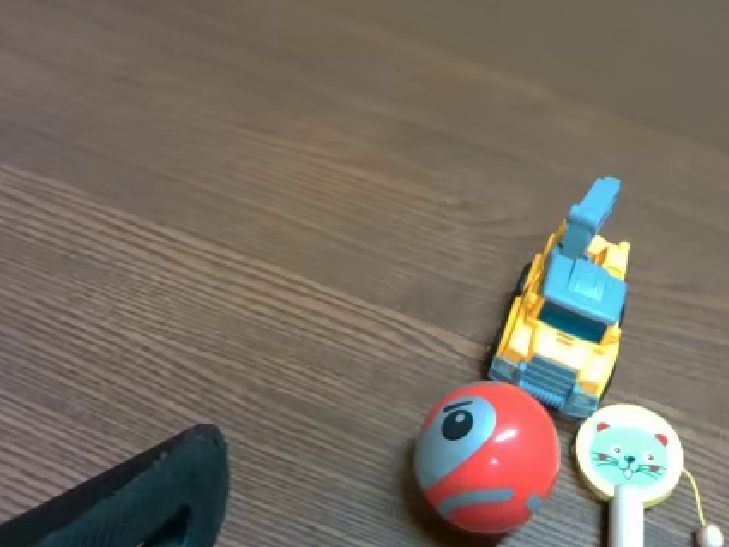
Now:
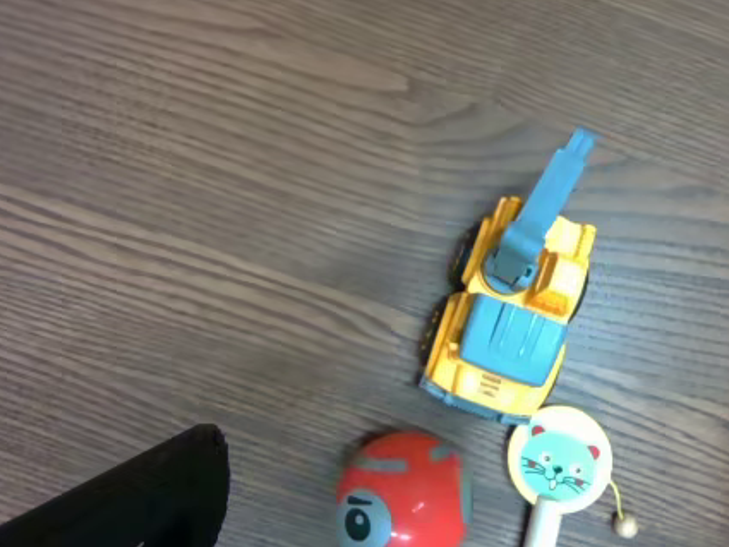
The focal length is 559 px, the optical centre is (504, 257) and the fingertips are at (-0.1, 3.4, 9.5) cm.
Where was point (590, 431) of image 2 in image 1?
[655, 422]
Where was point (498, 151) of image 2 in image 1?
[530, 246]
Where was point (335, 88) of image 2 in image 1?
[405, 196]
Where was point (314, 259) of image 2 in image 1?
[385, 292]
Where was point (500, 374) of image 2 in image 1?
[576, 321]
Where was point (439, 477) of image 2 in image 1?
[533, 410]
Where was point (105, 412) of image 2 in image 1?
[164, 382]
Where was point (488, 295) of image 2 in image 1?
[559, 258]
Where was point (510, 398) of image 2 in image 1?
[582, 357]
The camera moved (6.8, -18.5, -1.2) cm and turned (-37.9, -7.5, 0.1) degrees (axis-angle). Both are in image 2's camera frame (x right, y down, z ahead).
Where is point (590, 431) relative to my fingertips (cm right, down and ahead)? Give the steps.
In image 1: (655, 422)
Lens distortion: small
Corrected for the turn = (655, 422) rotated by (37.9, 7.5, -0.1) degrees = (745, 35)
Shift in y = 35 - 431 = -396 px
Pixels from centre = 35 - 257 = -222 px
Depth = (focal length * move down - pixels from centre * move ahead) / shift = (559 * (-18.5) - (-222) * (-1.2)) / (-396) = (-10341.5 - 266.4) / (-396) = -10607.9 / (-396) = 26.8 cm
Right of the camera = (x - centre x) * depth / focal length = (590 - 504) * 26.8 / 559 = 4.1 cm
Down from the camera = (y - centre y) * depth / focal length = (431 - 257) * 26.8 / 559 = 8.3 cm
From the fingertips = (right, down, depth) - fingertips = (4.1, 8.3, 26.8) - (-0.1, 3.4, 9.5) = (4.2, 4.9, 17.3) cm
Between the fingers? no
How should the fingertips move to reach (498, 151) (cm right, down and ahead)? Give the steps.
In image 1: (530, 246)
Lens distortion: small
Corrected for the turn = (530, 246) rotated by (37.9, 7.5, -0.1) degrees = (625, -202)
Shift in y = -202 - 151 = -353 px
Pixels from centre = -202 - 257 = -459 px
Depth = (focal length * move down - pixels from centre * move ahead) / shift = (559 * (-18.5) - (-459) * (-1.2)) / (-353) = (-10341.5 - 550.8) / (-353) = -10892.3 / (-353) = 30.9 cm
Right of the camera = (x - centre x) * depth / focal length = (498 - 504) * 30.9 / 559 = -0.3 cm
Down from the camera = (y - centre y) * depth / focal length = (151 - 257) * 30.9 / 559 = -5.9 cm
From the fingertips = (right, down, depth) - fingertips = (-0.3, -5.9, 30.9) - (-0.1, 3.4, 9.5) = (-0.2, -9.3, 21.4) cm
Between the fingers? no
